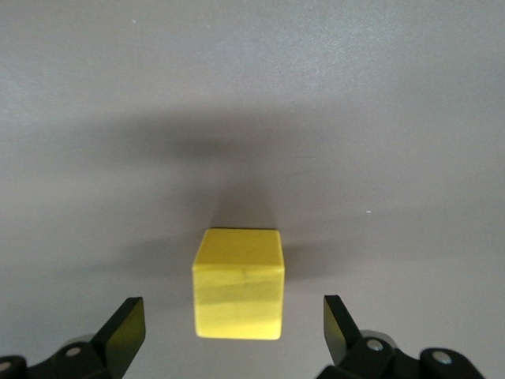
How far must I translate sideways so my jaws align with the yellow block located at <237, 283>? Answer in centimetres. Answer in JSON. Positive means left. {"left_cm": -0.2}
